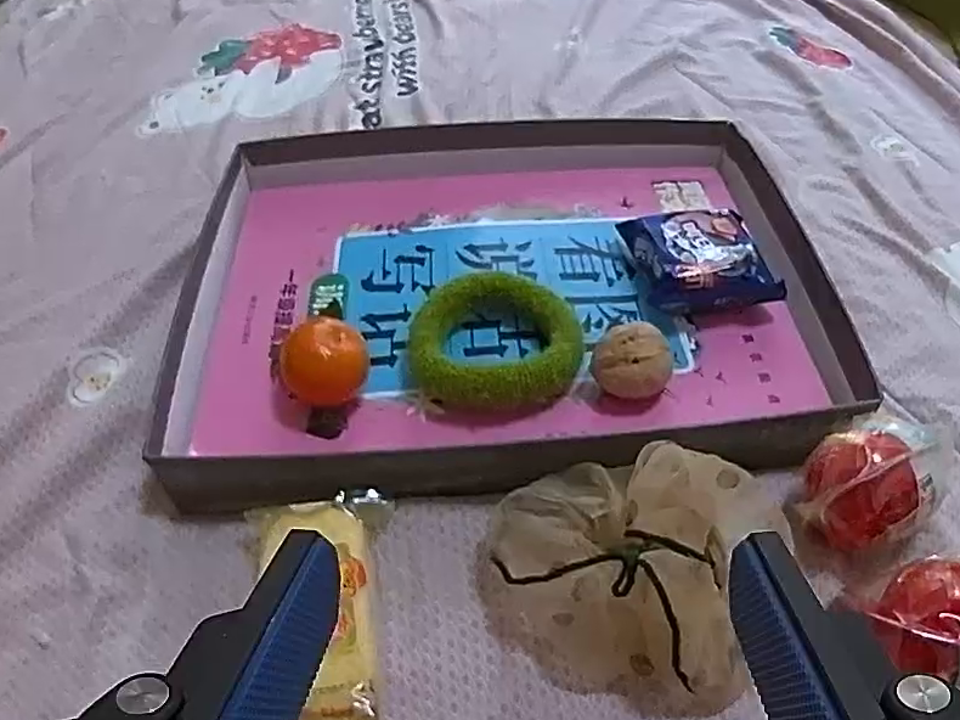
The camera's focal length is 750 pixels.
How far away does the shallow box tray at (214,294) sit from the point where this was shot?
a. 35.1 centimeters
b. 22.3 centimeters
a
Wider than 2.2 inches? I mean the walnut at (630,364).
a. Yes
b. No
b
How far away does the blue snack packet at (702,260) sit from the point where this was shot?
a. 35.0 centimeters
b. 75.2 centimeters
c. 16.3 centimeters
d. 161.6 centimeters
a
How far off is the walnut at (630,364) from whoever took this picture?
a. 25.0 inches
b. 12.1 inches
b
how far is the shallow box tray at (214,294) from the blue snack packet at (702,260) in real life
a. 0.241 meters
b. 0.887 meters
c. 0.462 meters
a
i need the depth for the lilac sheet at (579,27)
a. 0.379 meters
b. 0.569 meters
b
